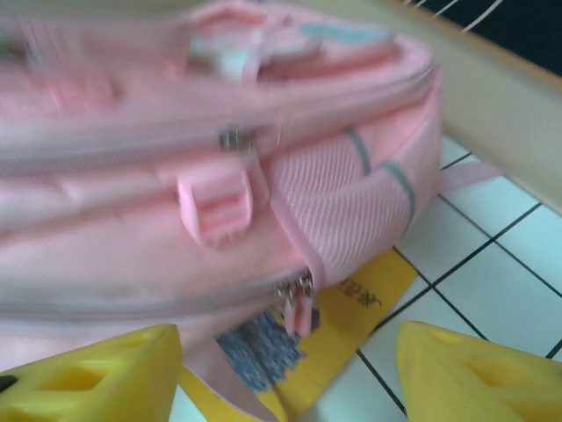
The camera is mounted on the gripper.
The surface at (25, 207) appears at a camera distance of 129 mm.
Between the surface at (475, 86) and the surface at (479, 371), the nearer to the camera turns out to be the surface at (479, 371).
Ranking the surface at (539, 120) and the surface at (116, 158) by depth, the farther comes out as the surface at (539, 120).
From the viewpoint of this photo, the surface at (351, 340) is 282 mm away.
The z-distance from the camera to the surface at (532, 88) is 389 mm.
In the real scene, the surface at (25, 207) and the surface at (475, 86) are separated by 492 mm, point to point.
